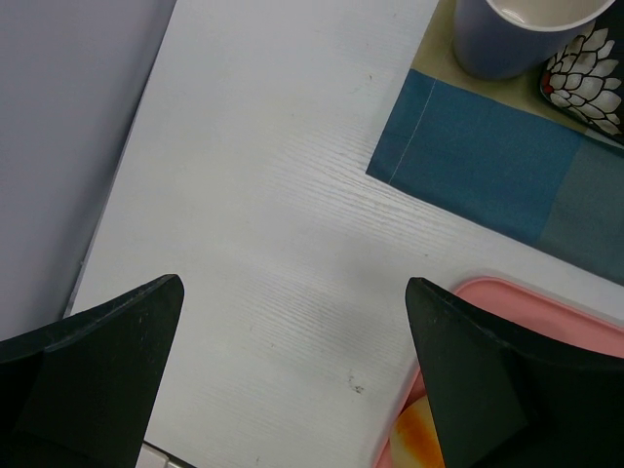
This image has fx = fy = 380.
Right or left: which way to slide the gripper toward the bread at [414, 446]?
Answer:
right
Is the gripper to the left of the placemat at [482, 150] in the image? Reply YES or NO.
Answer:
YES
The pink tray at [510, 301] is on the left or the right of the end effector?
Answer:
Right.
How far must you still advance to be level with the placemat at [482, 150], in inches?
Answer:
About 6.7 inches, forward only.
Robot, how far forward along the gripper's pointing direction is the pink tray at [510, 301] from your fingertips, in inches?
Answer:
Approximately 3.0 inches.
